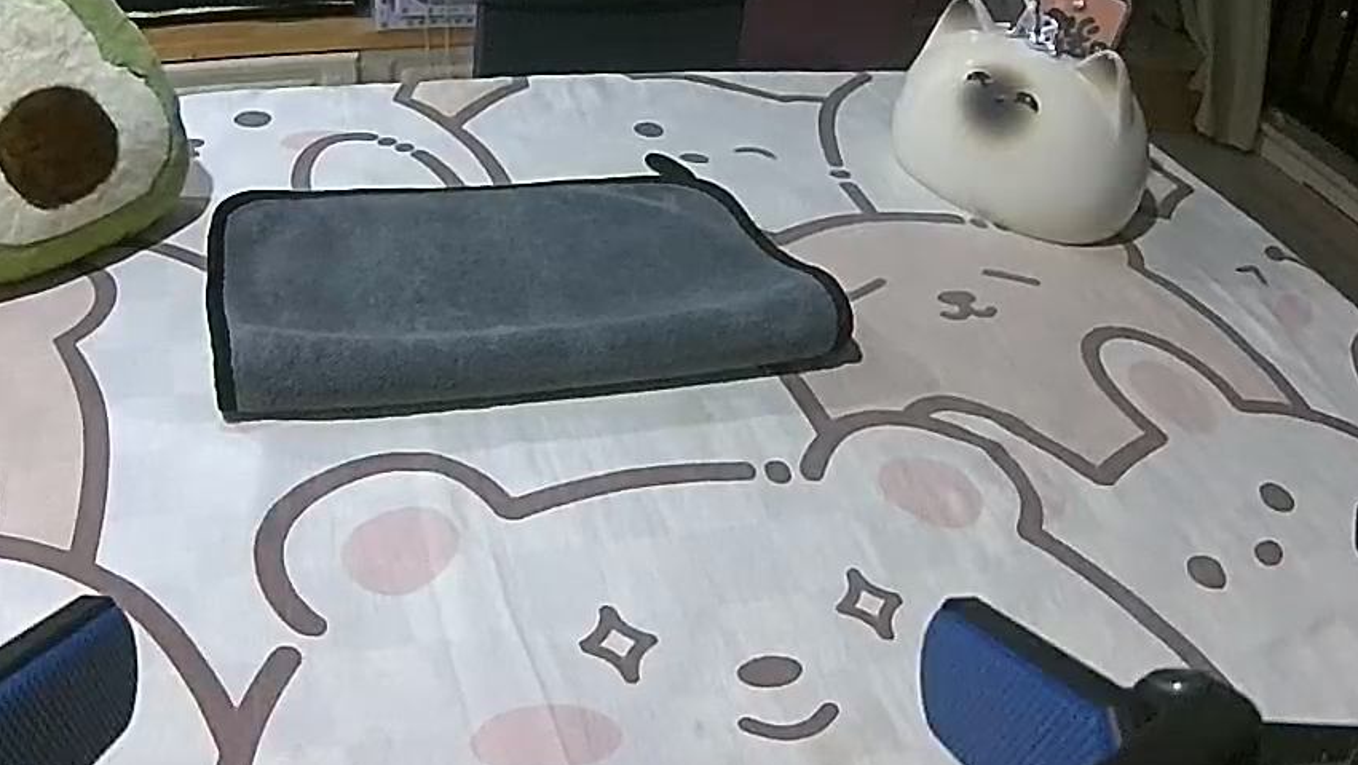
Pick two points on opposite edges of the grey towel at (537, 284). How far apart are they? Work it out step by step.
Actual span ~ 29.8 cm
Edge pixels: (208, 313), (801, 261)
Apparent span = sqrt((801 - 208)**2 + (313 - 261)**2) = 595 px
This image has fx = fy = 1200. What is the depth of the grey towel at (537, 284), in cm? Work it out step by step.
Depth = focal length * actual span / apparent span = 1200 * 29.8 / 595 = 60.1 cm
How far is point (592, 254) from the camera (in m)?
0.621
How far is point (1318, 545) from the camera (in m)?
0.468
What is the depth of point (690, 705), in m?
0.394
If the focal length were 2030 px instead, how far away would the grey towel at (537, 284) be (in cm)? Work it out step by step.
Depth = focal length * actual span / apparent span = 2030 * 29.8 / 595 = 101.7 cm
